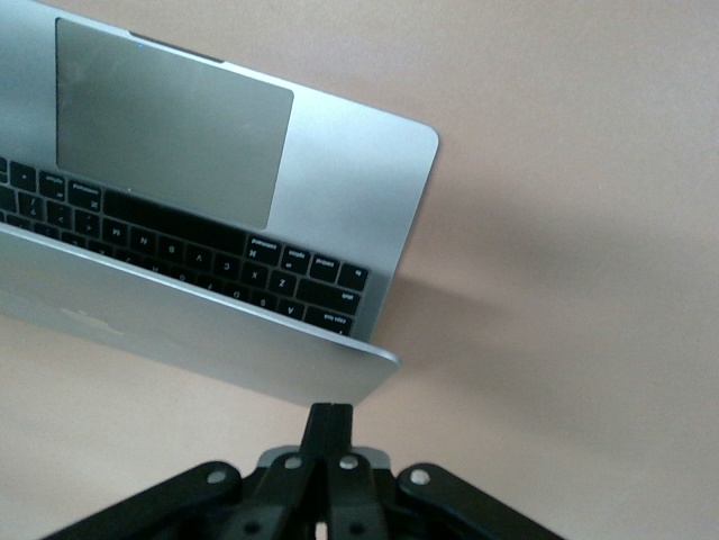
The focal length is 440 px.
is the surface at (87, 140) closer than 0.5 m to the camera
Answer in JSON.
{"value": true}
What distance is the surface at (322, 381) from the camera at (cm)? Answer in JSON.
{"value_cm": 19.8}
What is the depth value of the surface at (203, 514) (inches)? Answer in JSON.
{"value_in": 4.0}
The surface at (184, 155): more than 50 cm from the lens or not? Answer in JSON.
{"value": false}
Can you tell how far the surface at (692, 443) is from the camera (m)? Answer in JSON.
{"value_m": 0.314}
